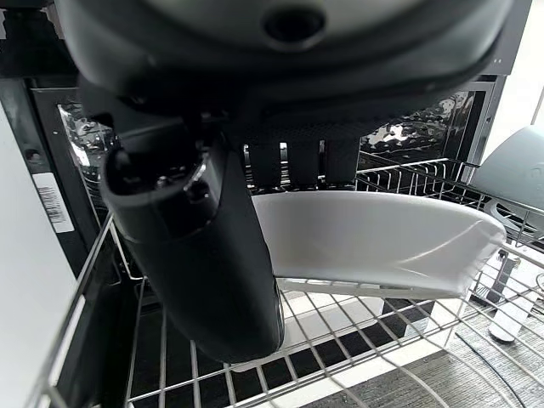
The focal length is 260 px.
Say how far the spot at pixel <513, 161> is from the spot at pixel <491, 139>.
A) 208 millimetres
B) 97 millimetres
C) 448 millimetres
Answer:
A
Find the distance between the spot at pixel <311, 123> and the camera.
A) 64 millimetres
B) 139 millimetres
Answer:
A
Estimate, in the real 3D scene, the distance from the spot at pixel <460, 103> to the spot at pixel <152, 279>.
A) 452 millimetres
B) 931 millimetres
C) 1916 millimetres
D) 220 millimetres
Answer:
A
